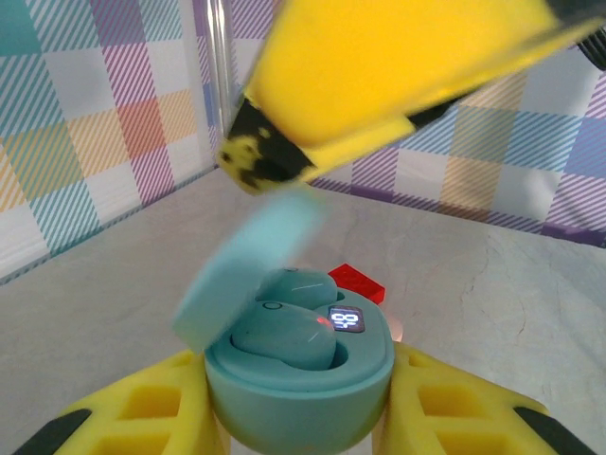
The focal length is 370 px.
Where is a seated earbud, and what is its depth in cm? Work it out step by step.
Pixel: (285, 332)
Edge pixels: (241, 319), (335, 349)
Size in pixels = sqrt((335 - 241)^2 + (349 - 319)^2) = 99 px
Actual size: about 2.0 cm
Depth = focal length * actual size / size in pixels = 370 * 2.0 / 99 = 7.5 cm
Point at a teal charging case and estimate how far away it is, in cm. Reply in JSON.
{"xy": [280, 408], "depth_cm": 6.0}
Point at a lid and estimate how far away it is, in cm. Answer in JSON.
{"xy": [278, 231], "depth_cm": 6.0}
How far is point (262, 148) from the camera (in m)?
0.094
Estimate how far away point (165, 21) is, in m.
0.639
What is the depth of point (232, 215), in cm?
62.5
